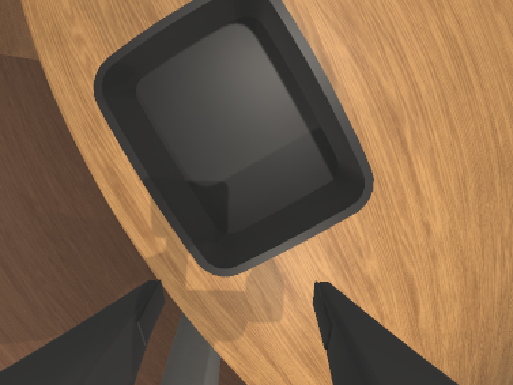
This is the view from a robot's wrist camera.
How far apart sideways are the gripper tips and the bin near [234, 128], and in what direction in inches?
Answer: 0.4 in to the left.
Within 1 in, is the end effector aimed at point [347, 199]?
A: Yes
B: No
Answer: B: No
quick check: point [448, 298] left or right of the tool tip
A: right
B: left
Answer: A: right
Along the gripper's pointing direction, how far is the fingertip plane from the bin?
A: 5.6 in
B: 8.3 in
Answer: A: 5.6 in
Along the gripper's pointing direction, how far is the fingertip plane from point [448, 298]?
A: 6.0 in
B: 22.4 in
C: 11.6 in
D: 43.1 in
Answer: A: 6.0 in
